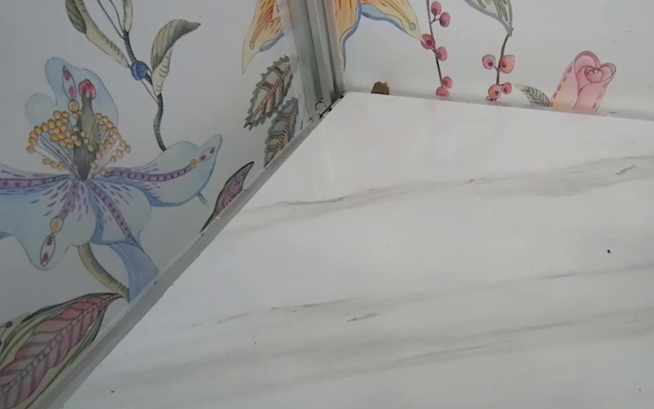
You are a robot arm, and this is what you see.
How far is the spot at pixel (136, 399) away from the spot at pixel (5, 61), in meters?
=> 0.182 meters
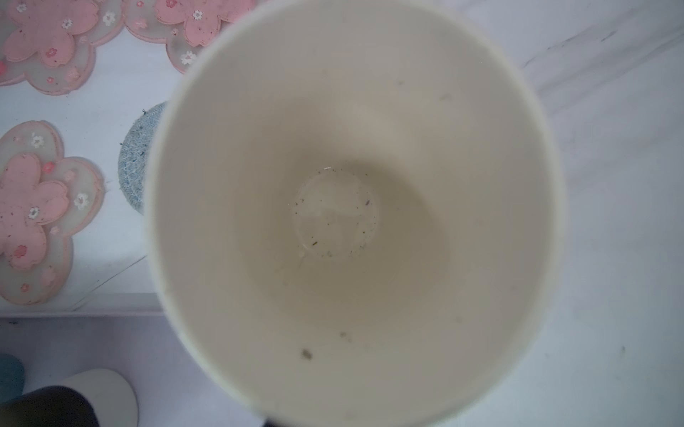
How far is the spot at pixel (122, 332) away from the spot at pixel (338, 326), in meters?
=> 0.205 meters
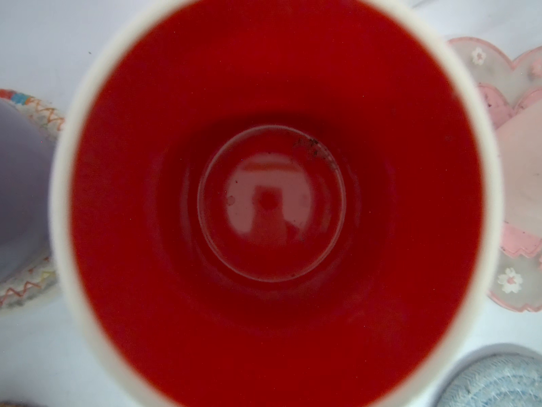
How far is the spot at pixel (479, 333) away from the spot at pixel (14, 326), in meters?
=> 0.252 meters
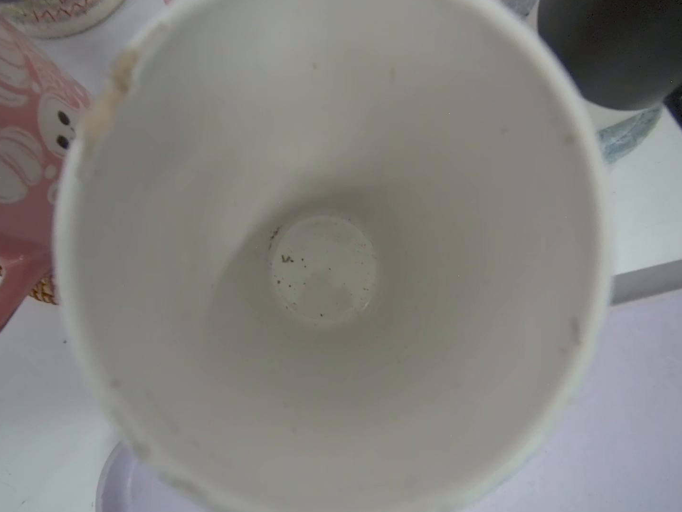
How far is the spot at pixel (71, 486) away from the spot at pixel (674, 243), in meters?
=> 0.337 meters
